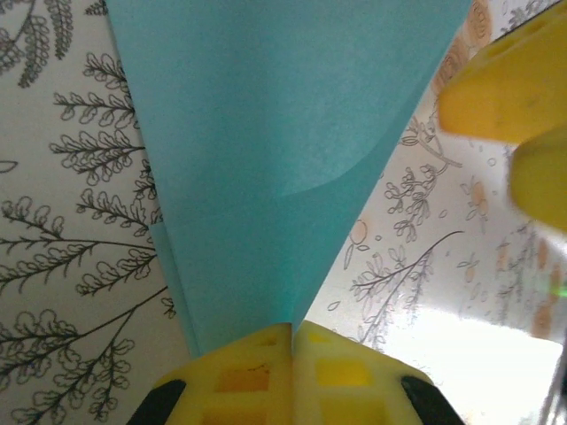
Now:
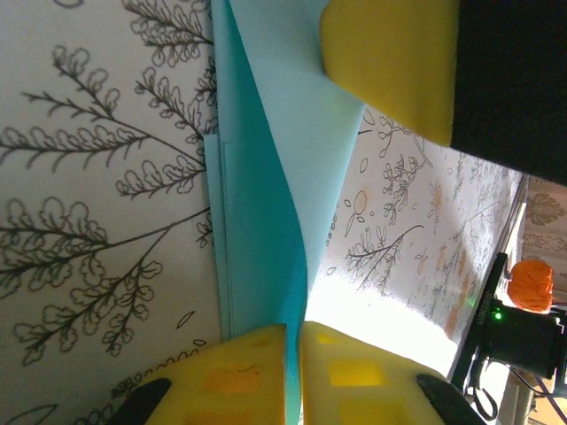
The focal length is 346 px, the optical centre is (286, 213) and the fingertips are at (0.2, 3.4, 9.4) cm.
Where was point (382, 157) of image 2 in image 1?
[379, 179]
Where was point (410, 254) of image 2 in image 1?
[449, 264]
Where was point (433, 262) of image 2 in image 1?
[490, 264]
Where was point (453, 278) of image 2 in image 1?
[530, 274]
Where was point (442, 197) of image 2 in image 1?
[486, 192]
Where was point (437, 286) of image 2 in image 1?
[504, 288]
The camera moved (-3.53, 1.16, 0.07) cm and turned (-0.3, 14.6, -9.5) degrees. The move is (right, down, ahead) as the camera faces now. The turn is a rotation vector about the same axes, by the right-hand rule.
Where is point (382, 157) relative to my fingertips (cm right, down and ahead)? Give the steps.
Same point in image 1: (379, 179)
Lens distortion: small
With the camera's turn undone = (379, 179) rotated by (0.3, -14.6, 9.5) degrees = (293, 187)
Disparity in x = 293 - 382 = -89 px
Pixels from centre = 293 - 286 = 7 px
Depth = (focal length * move right - pixels from centre * move ahead) / disparity = (346 * (-3.53) - 7 * 0.07) / (-89) = (-1221.38 - 0.49) / (-89) = -1221.87 / (-89) = 13.7 cm
Right of the camera = (x - centre x) * depth / focal length = (382 - 286) * 13.7 / 346 = 3.8 cm
Down from the camera = (y - centre y) * depth / focal length = (157 - 213) * 13.7 / 346 = -2.2 cm
Offset = (right, down, depth) - fingertips = (3.8, -2.2, 13.7) - (0.2, 3.4, 9.4) = (3.6, -5.6, 4.3) cm
Would closing now pinch that exact spot? no
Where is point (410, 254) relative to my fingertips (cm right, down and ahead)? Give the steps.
Same point in image 1: (449, 264)
Lens distortion: small
With the camera's turn undone = (449, 264) rotated by (0.3, -14.6, 9.5) degrees = (342, 276)
Disparity in x = 342 - 410 = -68 px
Pixels from centre = 342 - 286 = 56 px
Depth = (focal length * move right - pixels from centre * move ahead) / disparity = (346 * (-3.53) - 56 * 0.07) / (-68) = (-1221.38 - 3.92) / (-68) = -1225.3 / (-68) = 18.0 cm
Right of the camera = (x - centre x) * depth / focal length = (410 - 286) * 18.0 / 346 = 6.5 cm
Down from the camera = (y - centre y) * depth / focal length = (254 - 213) * 18.0 / 346 = 2.1 cm
Offset = (right, down, depth) - fingertips = (6.5, 2.1, 18.0) - (0.2, 3.4, 9.4) = (6.3, -1.3, 8.6) cm
Would closing now pinch that exact spot? no
